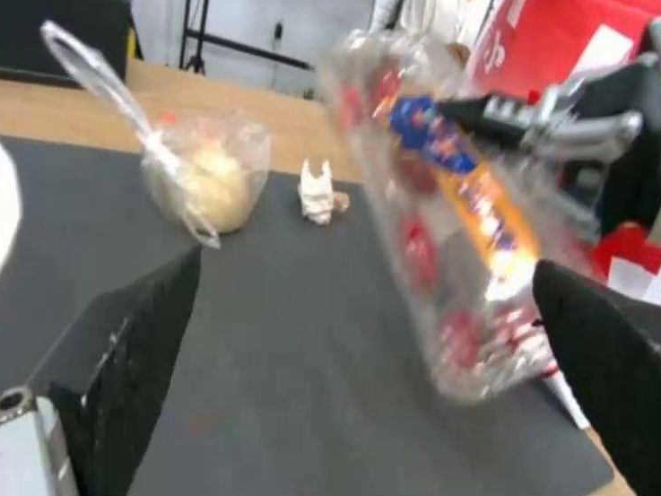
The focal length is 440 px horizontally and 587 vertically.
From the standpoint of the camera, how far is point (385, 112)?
295 mm

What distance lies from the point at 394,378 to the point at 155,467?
7.80 inches

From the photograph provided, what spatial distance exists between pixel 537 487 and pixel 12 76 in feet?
2.010

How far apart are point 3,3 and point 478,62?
49.7 cm

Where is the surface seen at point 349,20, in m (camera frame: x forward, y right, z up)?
(3.256, 0.138, 1.250)

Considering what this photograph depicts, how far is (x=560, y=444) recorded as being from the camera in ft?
1.222

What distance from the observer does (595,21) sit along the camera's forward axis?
34.1 centimetres

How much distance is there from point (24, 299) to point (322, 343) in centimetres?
21.8

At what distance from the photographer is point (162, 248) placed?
376mm

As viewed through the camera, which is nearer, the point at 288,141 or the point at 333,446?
the point at 333,446

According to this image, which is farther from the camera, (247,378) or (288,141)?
(288,141)

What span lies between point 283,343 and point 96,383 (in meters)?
0.275

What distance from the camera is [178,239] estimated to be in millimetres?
392

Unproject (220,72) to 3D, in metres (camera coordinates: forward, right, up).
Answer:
(2.931, -0.731, 0.871)

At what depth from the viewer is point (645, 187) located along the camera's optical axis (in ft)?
0.747

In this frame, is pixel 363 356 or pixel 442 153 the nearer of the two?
pixel 442 153

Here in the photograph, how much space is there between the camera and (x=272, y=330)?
35.6 centimetres

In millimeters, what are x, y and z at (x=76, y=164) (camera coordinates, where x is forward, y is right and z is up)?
(419, -243, 60)

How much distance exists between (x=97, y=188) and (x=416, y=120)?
0.985ft

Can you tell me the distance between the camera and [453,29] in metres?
2.013

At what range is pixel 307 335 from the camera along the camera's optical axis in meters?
0.367

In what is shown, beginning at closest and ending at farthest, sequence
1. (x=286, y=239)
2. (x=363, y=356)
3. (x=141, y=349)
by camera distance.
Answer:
(x=141, y=349) < (x=363, y=356) < (x=286, y=239)

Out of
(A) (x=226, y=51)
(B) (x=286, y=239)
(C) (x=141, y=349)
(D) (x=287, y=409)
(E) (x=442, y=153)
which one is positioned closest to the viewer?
(C) (x=141, y=349)
